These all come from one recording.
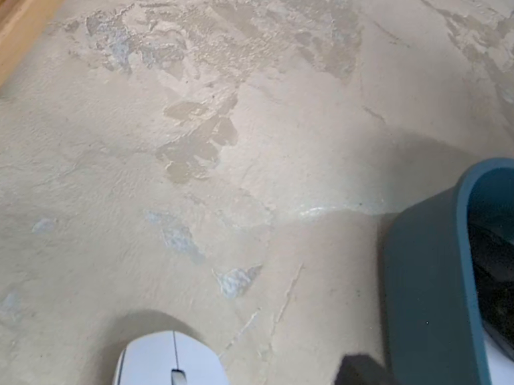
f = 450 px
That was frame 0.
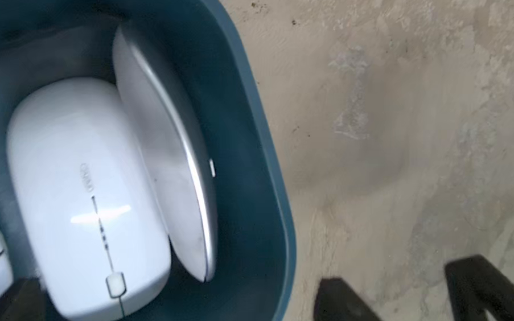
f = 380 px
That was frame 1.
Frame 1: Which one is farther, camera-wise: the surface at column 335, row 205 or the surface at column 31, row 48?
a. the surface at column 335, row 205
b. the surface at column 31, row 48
a.
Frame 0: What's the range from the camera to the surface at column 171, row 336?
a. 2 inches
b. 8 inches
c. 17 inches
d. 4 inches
b.
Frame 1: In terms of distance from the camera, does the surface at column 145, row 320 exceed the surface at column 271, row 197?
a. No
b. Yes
b.
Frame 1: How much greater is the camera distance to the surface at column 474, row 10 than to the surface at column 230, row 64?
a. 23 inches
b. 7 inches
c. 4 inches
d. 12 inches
b.
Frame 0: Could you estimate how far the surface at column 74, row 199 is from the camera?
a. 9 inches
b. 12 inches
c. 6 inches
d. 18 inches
a.
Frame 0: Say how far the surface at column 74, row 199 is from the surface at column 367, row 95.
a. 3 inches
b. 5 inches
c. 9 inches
c.
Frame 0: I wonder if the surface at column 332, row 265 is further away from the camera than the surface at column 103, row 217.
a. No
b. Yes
b.
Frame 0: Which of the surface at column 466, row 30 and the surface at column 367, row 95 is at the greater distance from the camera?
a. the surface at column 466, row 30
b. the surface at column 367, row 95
a.
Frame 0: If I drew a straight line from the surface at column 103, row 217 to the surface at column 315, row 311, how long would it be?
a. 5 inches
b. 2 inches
a.
